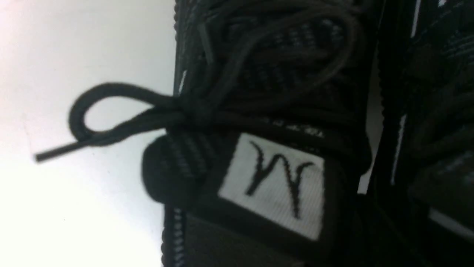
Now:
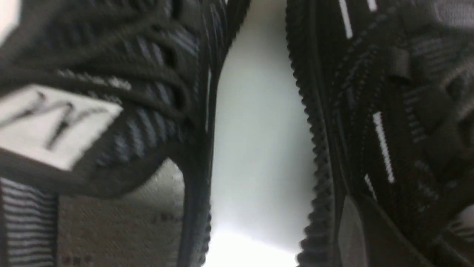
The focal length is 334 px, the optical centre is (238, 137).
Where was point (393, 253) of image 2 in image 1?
on the gripper
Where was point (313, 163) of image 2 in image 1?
hidden
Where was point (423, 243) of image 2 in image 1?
on the gripper
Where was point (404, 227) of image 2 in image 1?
on the gripper
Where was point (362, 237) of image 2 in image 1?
on the gripper
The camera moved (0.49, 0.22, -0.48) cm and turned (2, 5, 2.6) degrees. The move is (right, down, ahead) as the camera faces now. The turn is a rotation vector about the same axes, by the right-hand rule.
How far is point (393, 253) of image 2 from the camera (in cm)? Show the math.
In image 1: it moves with the camera, so can't triangulate
Estimated depth ≈ 8.4 cm
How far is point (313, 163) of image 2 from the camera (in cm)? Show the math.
In image 1: hidden, so can't triangulate
Estimated depth ≈ 20.2 cm
